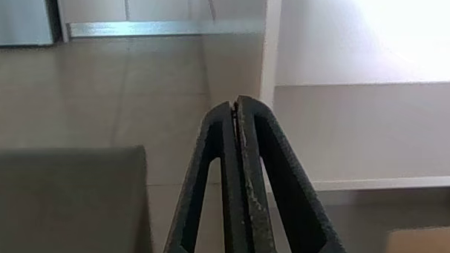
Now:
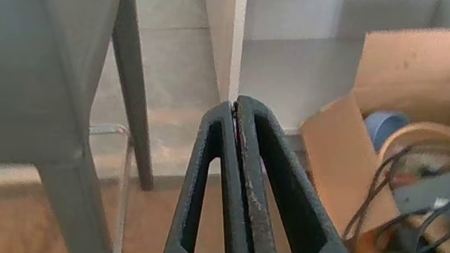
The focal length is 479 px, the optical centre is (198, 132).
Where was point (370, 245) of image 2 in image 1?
out of view
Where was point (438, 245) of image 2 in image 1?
out of view
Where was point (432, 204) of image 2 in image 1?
out of view
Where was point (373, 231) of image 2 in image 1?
out of view
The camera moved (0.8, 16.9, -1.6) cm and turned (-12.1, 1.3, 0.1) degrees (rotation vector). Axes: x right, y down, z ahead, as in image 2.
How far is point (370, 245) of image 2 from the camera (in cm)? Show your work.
In image 1: out of view, so can't triangulate
Depth by eye ≈ 76.1 cm
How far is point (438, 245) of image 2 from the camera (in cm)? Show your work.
In image 1: out of view, so can't triangulate
Depth by eye ≈ 59.6 cm
